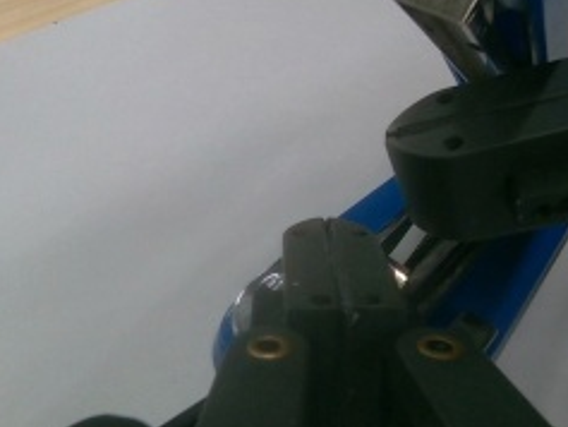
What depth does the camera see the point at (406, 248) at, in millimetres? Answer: The camera sees the point at (406, 248) at a depth of 122 mm.
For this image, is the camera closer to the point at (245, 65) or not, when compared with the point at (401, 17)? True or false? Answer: true
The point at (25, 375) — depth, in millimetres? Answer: The point at (25, 375) is at a depth of 126 mm.
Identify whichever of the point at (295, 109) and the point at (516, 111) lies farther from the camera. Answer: Of the point at (295, 109) and the point at (516, 111), the one farther from the camera is the point at (295, 109).
